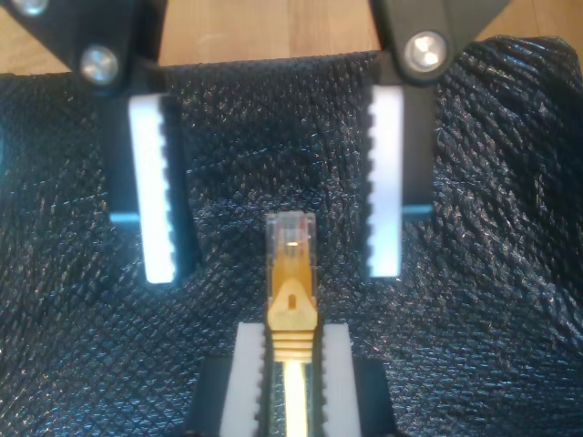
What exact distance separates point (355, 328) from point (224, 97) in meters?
0.220

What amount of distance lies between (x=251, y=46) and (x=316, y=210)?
0.790 feet

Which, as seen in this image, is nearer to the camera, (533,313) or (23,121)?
(533,313)

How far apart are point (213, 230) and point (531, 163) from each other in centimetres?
26.4

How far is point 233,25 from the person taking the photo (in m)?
0.605

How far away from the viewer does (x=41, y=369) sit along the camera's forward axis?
1.422ft

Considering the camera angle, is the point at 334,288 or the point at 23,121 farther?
the point at 23,121

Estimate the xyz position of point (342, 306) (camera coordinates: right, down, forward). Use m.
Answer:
(0.034, 0.071, 0.436)

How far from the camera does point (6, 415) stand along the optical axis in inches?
16.77

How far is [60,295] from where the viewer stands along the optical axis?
17.49 inches

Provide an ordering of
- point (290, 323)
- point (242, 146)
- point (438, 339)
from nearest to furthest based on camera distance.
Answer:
point (290, 323)
point (438, 339)
point (242, 146)

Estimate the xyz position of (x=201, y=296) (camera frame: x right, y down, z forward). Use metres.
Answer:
(-0.076, 0.063, 0.439)

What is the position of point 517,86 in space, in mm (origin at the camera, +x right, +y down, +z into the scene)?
(184, -109, 469)

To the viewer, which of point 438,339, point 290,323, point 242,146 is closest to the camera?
point 290,323

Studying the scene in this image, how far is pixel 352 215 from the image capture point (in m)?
0.449

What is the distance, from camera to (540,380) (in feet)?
1.376

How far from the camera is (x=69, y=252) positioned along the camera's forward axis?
0.450m

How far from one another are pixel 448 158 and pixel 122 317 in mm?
291

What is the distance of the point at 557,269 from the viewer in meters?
0.437

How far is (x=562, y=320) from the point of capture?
0.429m

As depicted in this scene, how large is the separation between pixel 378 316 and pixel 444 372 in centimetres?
6.4

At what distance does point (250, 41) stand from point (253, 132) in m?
0.182

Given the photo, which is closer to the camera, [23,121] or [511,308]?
[511,308]
